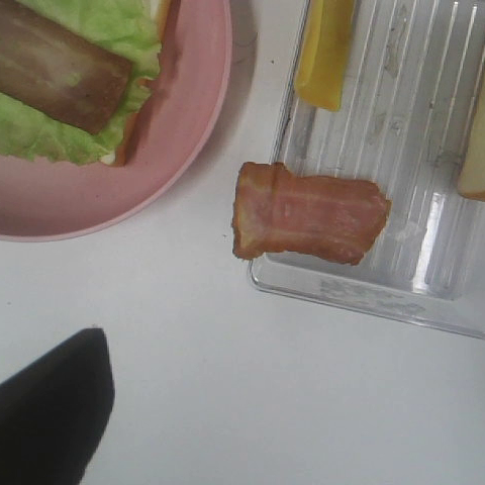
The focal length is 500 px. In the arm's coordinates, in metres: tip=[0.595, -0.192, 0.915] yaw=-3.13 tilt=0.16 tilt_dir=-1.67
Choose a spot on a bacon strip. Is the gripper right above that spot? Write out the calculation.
Bacon strip: at (328, 217)
Where the gripper would land: (284, 225)
Error right in the picture ≈ 0.025 m
Error up in the picture ≈ 0.002 m
Picture right, in the arm's axes = (cos(yaw), sin(yaw)) = (cos(-3.13), sin(-3.13)) = (-1.000, -0.012)
Picture up, in the arm's axes = (-sin(yaw), cos(yaw)) = (0.012, -1.000)
Move = error right * picture right + error up * picture up = 0.025 * (-1.000, -0.012) + 0.002 * (0.012, -1.000) = (-0.025, -0.002) m
Target = tip + move = (0.595, -0.192) + (-0.025, -0.002) = (0.570, -0.194) m
Distance to move = sqrt((-0.025)^2 + (-0.002)^2) = 0.025 m
Lined up (within 0.02 m)? 0.025 >= 0.02, so no
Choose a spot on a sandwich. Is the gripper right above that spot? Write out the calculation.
Sandwich: at (66, 70)
Where the gripper would land: (284, 225)
Error right in the picture ≈ -0.109 m
Error up in the picture ≈ 0.076 m
Picture right, in the arm's axes = (cos(yaw), sin(yaw)) = (cos(-3.13), sin(-3.13)) = (-1.000, -0.012)
Picture up, in the arm's axes = (-sin(yaw), cos(yaw)) = (0.012, -1.000)
Move = error right * picture right + error up * picture up = -0.109 * (-1.000, -0.012) + 0.076 * (0.012, -1.000) = (0.110, -0.075) m
Target = tip + move = (0.595, -0.192) + (0.110, -0.075) = (0.705, -0.267) m
Distance to move = sqrt(0.110^2 + (-0.075)^2) = 0.133 m
Lined up (within 0.02 m)? 0.133 >= 0.02, so no
